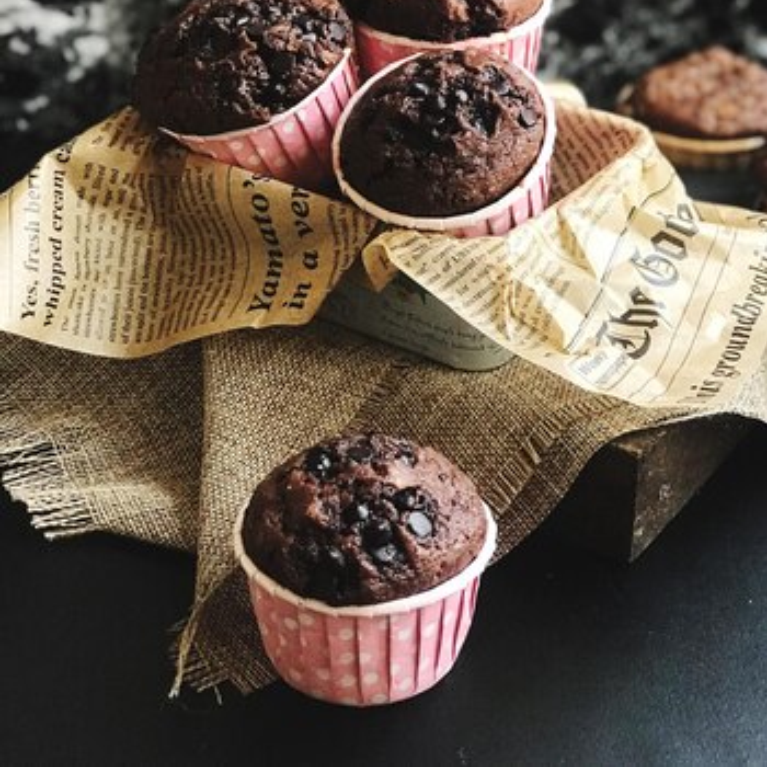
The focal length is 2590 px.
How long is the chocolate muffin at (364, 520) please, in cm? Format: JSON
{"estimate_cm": 6.3}
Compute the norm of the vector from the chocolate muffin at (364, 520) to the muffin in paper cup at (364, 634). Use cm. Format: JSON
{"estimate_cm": 2.9}
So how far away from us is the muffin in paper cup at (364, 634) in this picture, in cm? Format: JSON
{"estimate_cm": 66.9}
